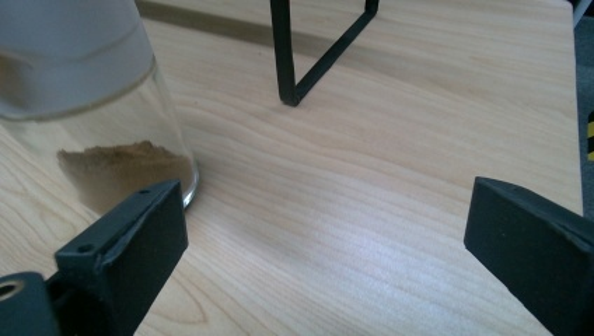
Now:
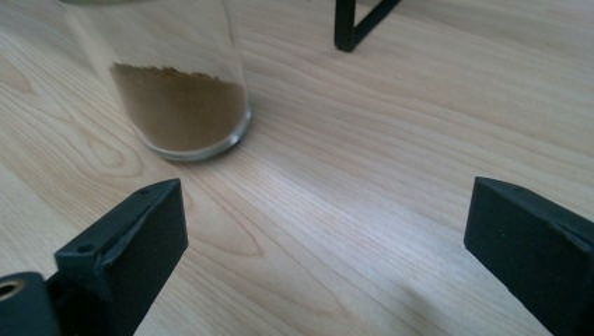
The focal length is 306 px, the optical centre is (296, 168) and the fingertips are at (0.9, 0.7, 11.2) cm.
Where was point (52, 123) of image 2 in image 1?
[4, 197]
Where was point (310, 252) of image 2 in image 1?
[250, 314]
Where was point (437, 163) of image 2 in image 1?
[370, 215]
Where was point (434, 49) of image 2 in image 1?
[373, 99]
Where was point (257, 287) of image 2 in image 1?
out of view
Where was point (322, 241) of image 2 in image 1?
[264, 301]
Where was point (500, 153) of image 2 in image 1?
[427, 200]
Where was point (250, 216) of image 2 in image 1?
[196, 282]
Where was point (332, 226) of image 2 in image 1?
[271, 286]
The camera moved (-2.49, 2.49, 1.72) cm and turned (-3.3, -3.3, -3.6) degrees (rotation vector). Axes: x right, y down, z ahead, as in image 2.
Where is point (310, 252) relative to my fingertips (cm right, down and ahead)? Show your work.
In image 1: (250, 314)
Lens distortion: small
Corrected for the turn = (250, 314) rotated by (3.3, 3.3, 3.6) degrees = (261, 289)
Disparity in x = 261 - 310 = -49 px
Pixels from centre = 261 - 296 = -35 px
Depth = (focal length * move right - pixels from centre * move ahead) / disparity = (306 * (-2.49) - (-35) * 1.72) / (-49) = (-761.94 - (-60.2)) / (-49) = -701.74 / (-49) = 14.3 cm
Right of the camera = (x - centre x) * depth / focal length = (310 - 296) * 14.3 / 306 = 0.7 cm
Down from the camera = (y - centre y) * depth / focal length = (252 - 168) * 14.3 / 306 = 3.9 cm
From the fingertips = (right, down, depth) - fingertips = (0.7, 3.9, 14.3) - (0.9, 0.7, 11.2) = (-0.2, 3.2, 3.1) cm
If I closed now, would that point be between the fingertips? no
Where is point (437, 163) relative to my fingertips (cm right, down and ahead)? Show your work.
In image 1: (370, 215)
Lens distortion: small
Corrected for the turn = (370, 215) rotated by (3.3, 3.3, 3.6) degrees = (386, 203)
Disparity in x = 386 - 437 = -51 px
Pixels from centre = 386 - 296 = 90 px
Depth = (focal length * move right - pixels from centre * move ahead) / disparity = (306 * (-2.49) - 90 * 1.72) / (-51) = (-761.94 - 154.8) / (-51) = -916.74 / (-51) = 18.0 cm
Right of the camera = (x - centre x) * depth / focal length = (437 - 296) * 18.0 / 306 = 8.3 cm
Down from the camera = (y - centre y) * depth / focal length = (163 - 168) * 18.0 / 306 = -0.3 cm
From the fingertips = (right, down, depth) - fingertips = (8.3, -0.3, 18.0) - (0.9, 0.7, 11.2) = (7.4, -1.0, 6.8) cm
If I closed now, would that point be between the fingertips? no
